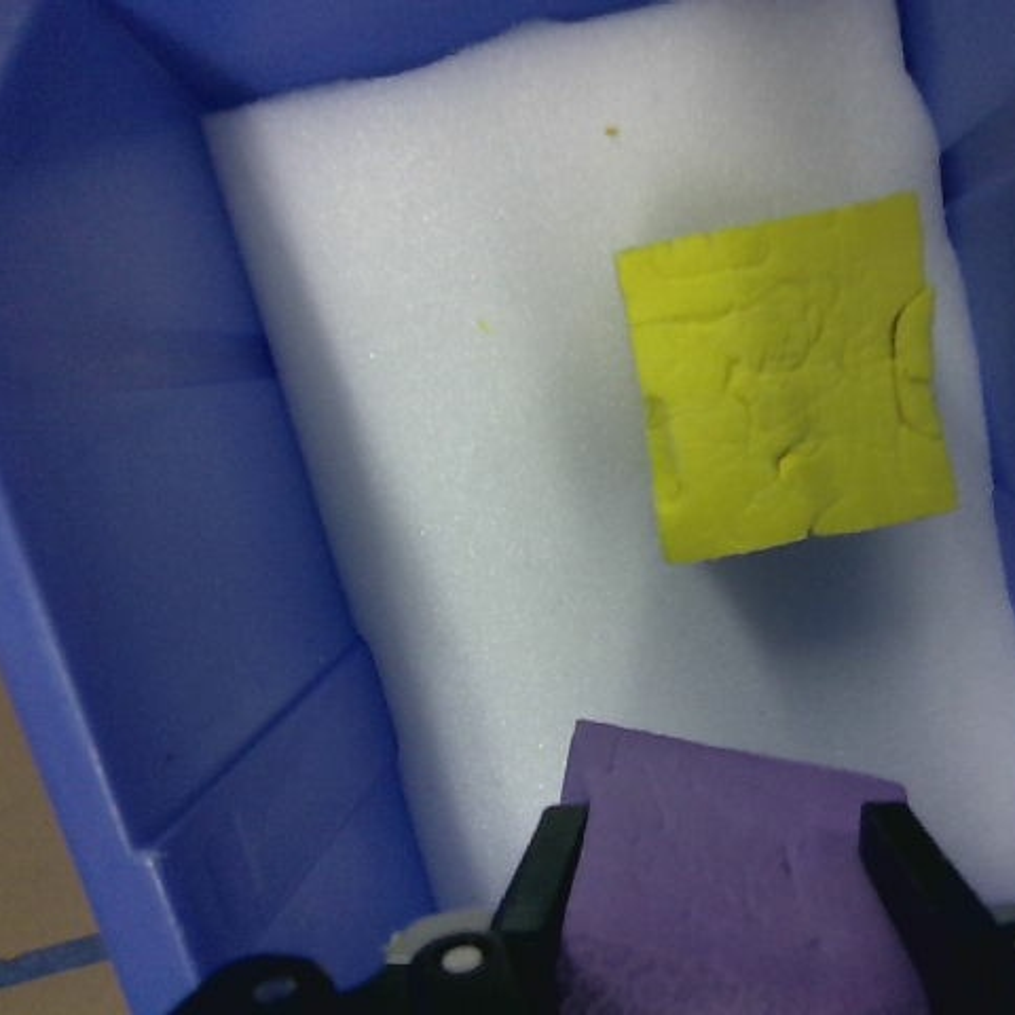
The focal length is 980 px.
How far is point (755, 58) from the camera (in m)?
0.230
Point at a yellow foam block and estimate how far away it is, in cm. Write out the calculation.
Location: (779, 333)
Edge pixels: (764, 224), (816, 534)
Size in the image = √((816 − 764)² + (534 − 224)²) = 314 px
Actual size ≈ 5.9 cm
Distance from the camera = focal length × actual size ÷ size in the image = 980 × 5.9 ÷ 314 = 18.4 cm
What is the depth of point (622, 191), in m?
0.237
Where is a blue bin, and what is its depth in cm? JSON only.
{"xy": [149, 565], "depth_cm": 17.4}
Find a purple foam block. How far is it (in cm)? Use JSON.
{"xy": [722, 897], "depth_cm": 14.1}
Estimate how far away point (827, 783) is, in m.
0.168
